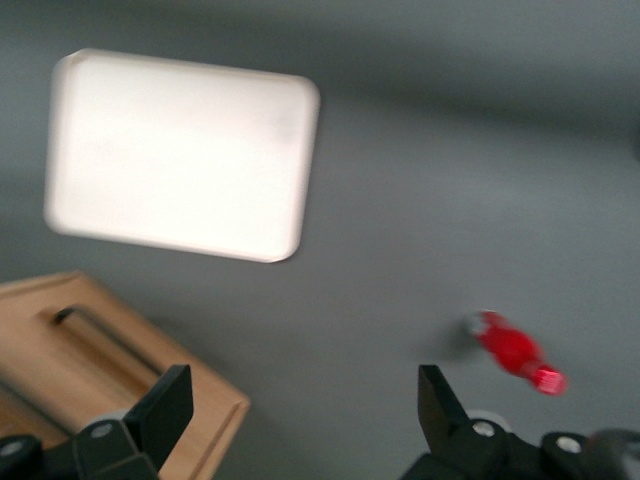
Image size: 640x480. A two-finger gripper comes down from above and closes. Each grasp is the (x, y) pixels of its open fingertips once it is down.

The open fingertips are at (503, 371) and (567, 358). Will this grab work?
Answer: Yes

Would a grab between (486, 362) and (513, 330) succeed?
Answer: No

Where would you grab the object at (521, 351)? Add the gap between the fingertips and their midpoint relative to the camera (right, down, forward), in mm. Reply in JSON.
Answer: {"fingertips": [[510, 379], [555, 351]], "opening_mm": 60, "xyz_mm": [239, 144, 439]}

